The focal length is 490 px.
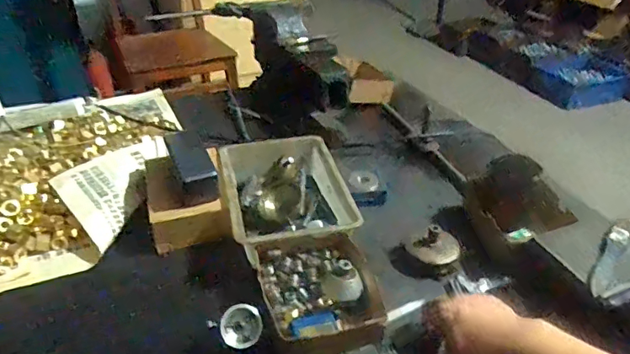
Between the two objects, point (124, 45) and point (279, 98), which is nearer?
point (279, 98)

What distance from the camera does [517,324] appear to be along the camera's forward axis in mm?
437

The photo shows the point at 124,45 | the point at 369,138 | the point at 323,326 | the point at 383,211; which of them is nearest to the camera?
the point at 323,326

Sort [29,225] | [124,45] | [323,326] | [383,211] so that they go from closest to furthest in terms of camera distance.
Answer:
[323,326]
[29,225]
[383,211]
[124,45]

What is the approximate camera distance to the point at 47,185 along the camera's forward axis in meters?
0.75

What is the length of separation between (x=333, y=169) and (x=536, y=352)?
42.1cm

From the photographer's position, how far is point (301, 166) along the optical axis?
83.2 centimetres

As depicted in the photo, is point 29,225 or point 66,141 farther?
point 66,141

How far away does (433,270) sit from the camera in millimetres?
676

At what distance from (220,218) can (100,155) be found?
0.27 meters

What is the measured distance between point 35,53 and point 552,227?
1.80 meters

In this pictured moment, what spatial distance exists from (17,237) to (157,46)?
148.1cm

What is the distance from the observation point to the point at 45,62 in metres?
1.82

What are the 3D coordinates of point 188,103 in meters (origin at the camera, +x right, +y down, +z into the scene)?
(-0.283, -0.165, 1.090)

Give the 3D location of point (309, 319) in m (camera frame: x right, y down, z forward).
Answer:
(-0.007, 0.169, 0.582)

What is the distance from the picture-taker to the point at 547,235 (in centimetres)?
72.8

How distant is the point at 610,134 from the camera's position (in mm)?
1440

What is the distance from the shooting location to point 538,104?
181.4cm

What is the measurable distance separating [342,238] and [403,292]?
112 mm

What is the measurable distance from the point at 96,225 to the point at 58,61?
1.44 m

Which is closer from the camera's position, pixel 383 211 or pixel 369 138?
pixel 383 211

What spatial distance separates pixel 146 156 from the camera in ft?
2.71

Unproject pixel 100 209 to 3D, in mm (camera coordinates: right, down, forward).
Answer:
(-317, 48, 722)
